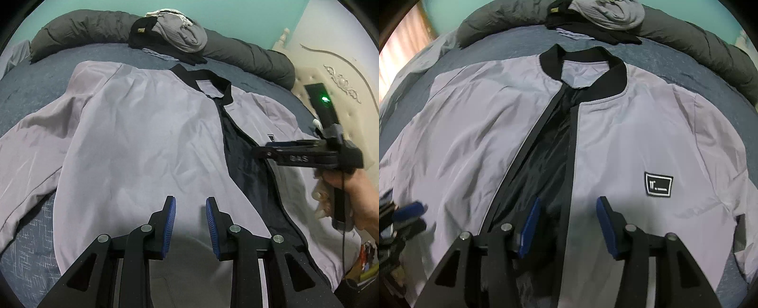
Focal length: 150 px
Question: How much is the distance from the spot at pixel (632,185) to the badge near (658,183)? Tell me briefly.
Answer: 3.1 centimetres or so.

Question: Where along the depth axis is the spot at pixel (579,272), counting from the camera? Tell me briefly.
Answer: Looks like 9.6 centimetres.

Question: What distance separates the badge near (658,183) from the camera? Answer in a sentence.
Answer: It's 12.5 centimetres away.

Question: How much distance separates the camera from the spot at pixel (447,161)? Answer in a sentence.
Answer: Its depth is about 12.0 centimetres.

